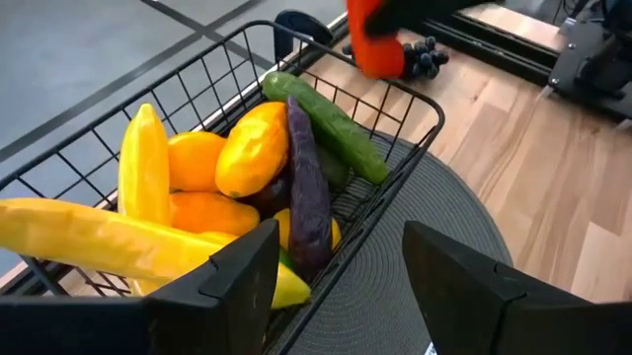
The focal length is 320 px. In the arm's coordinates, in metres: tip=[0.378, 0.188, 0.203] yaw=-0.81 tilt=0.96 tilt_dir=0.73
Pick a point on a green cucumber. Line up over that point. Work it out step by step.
Green cucumber: pixel (331, 128)
Spot straight below the gripper: (322, 338)
Error right in the image ≈ 0.008 m
Error up in the image ≈ 0.172 m
Image right, in the arm's axes = (cos(yaw), sin(yaw)) = (cos(-0.81), sin(-0.81)) = (0.689, -0.724)
Image up, in the arm's axes = (-sin(yaw), cos(yaw)) = (0.724, 0.689)
Move = error right × image right + error up × image up = 0.008 × (0.689, -0.724) + 0.172 × (0.724, 0.689) = (0.130, 0.113) m
Target = tip + move = (0.378, 0.188) + (0.130, 0.113) = (0.508, 0.301) m
Length of the move = √(0.130² + 0.113²) = 0.172 m
Lined up before moving (within 0.02 m)? 0.172 ≥ 0.02, so no
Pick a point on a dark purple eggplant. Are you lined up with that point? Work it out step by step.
Dark purple eggplant: pixel (307, 187)
Spot straight below the gripper: (322, 338)
Error right in the image ≈ -0.014 m
Error up in the image ≈ 0.099 m
Image right, in the arm's axes = (cos(yaw), sin(yaw)) = (cos(-0.81), sin(-0.81)) = (0.689, -0.724)
Image up, in the arm's axes = (-sin(yaw), cos(yaw)) = (0.724, 0.689)
Move = error right × image right + error up × image up = -0.014 × (0.689, -0.724) + 0.099 × (0.724, 0.689) = (0.062, 0.078) m
Target = tip + move = (0.378, 0.188) + (0.062, 0.078) = (0.440, 0.266) m
Length of the move = √(0.062² + 0.078²) = 0.100 m
Lined up (within 0.02 m)? 0.100 ≥ 0.02, so no
